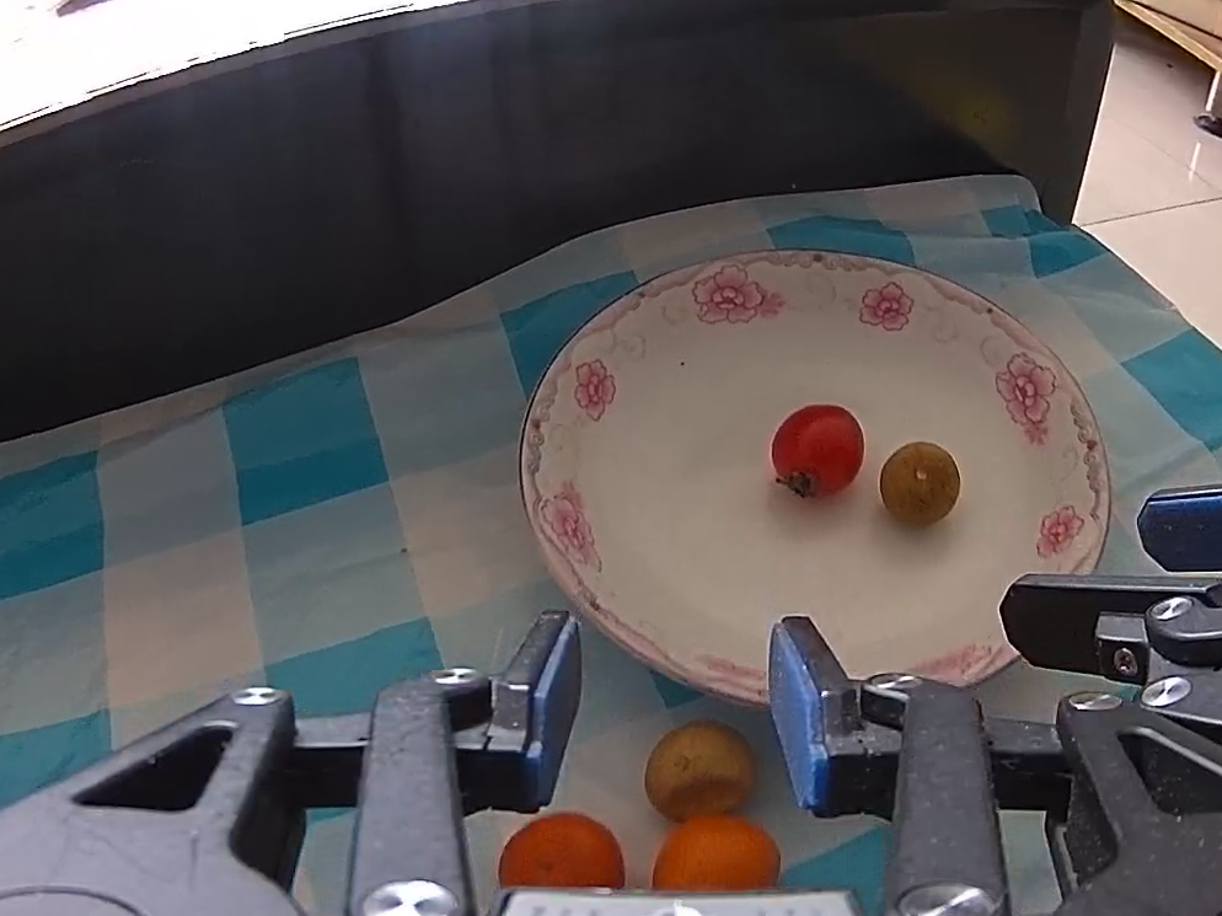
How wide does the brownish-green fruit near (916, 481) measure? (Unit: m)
0.025

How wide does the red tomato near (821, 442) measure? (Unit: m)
0.029

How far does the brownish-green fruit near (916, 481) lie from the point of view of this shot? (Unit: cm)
27.0

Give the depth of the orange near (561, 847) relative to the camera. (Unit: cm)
20.1

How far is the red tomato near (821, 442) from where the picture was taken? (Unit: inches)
11.0

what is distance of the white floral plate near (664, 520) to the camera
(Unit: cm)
28.5

